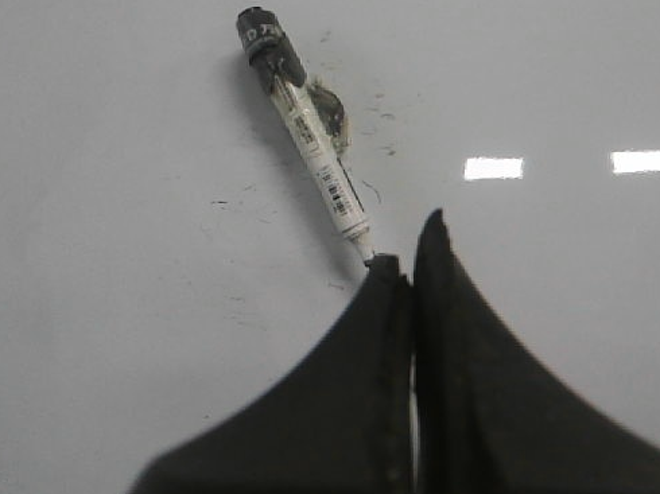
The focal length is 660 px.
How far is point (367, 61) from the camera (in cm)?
33.4
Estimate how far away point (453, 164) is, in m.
0.329
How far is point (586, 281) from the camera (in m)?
0.324
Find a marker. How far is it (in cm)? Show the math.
Location: (266, 45)
Endpoints: (251, 8), (370, 235)
Size in the image = sqrt((370 - 251)^2 + (235 - 8)^2) = 256 px
Actual size ≈ 12.0 cm
Distance from the camera = focal length * actual size / size in the image = 660 * 12.0 / 256 = 30.9 cm
